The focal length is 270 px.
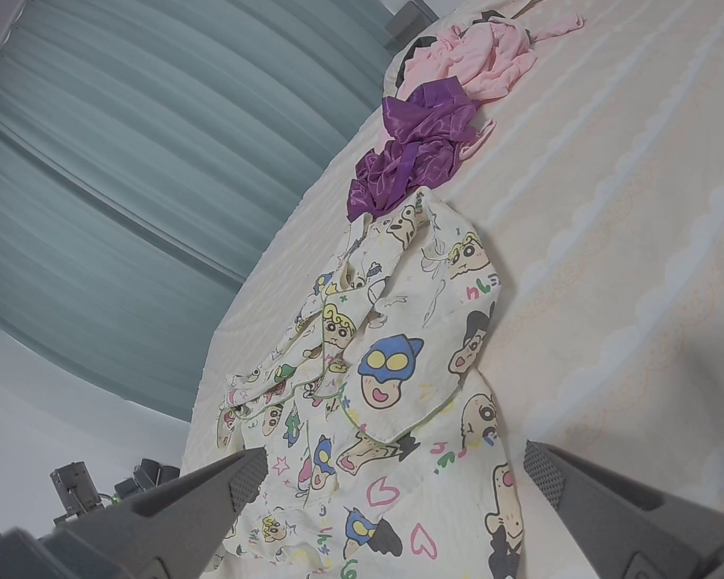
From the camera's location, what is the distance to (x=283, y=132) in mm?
1310

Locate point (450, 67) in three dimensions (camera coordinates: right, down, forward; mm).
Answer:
(133, -363, 364)

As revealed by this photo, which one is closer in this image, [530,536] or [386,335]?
[530,536]

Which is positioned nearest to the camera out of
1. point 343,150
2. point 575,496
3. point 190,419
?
point 575,496

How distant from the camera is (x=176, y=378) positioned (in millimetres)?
1838

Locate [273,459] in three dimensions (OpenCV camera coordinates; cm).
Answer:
(-11.1, 20.2, 28.8)

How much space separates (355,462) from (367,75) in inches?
68.18

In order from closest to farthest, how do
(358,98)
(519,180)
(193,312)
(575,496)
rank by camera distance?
(575,496) → (519,180) → (358,98) → (193,312)

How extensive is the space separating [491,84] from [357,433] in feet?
1.516

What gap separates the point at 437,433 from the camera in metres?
0.150

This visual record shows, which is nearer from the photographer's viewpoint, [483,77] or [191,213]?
[483,77]

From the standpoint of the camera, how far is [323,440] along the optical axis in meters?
0.239

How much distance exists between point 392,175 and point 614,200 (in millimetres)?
277

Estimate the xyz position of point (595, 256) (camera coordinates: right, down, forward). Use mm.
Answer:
(143, -24, 134)

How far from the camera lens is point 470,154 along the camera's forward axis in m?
0.299

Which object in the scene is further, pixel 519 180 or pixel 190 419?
pixel 190 419

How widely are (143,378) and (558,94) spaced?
103.65 inches

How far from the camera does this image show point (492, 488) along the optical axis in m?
0.110

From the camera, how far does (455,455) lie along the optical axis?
125mm

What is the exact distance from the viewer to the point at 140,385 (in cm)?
178.3

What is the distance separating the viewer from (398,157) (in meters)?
0.372

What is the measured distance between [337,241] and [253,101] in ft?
4.006

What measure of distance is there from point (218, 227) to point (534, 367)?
1652mm
